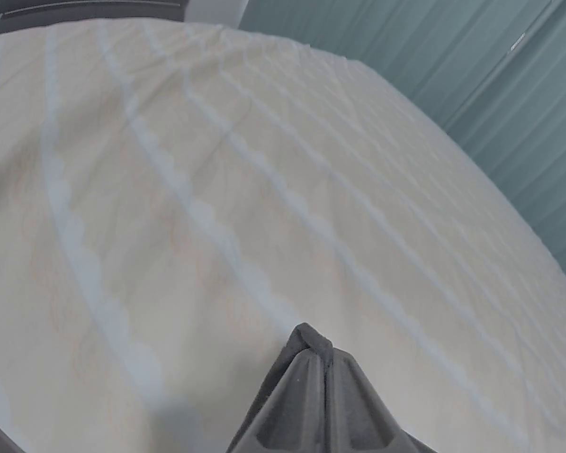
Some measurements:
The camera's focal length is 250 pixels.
> Give me the range from the camera to point (324, 234). Give it in cm. No need to be exact. Use a full sentence.
In this image, the depth of point (324, 234) is roughly 20 centimeters.
> How far does the camera sit from point (165, 349) (cm)? No need to be exact. Use a full sentence.
Measured from the camera, point (165, 349) is 11 centimeters away.
> How far from the camera would you say point (296, 258) is (cm)? No need to be exact. Use a full sentence.
Point (296, 258) appears at a camera distance of 17 centimeters.
